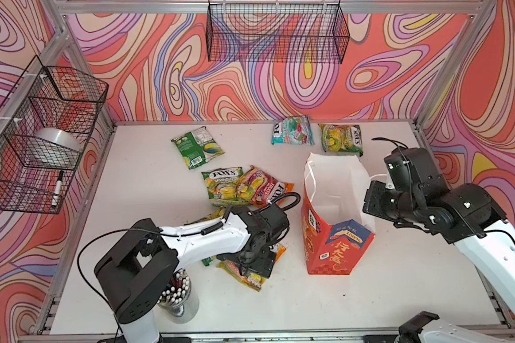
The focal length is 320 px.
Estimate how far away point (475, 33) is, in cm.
97.4
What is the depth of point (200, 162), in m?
1.098
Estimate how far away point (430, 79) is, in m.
1.151
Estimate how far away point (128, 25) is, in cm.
98.1
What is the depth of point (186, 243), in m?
0.502
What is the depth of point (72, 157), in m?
0.738
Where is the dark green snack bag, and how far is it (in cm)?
(196, 146), 113.5 cm
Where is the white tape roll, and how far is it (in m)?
(60, 137), 0.750 m
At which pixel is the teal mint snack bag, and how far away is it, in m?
(290, 131), 1.169 m
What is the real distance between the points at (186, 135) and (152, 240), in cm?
68.2
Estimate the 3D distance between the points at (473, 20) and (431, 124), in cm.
39.3
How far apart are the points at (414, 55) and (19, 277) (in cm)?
129.4
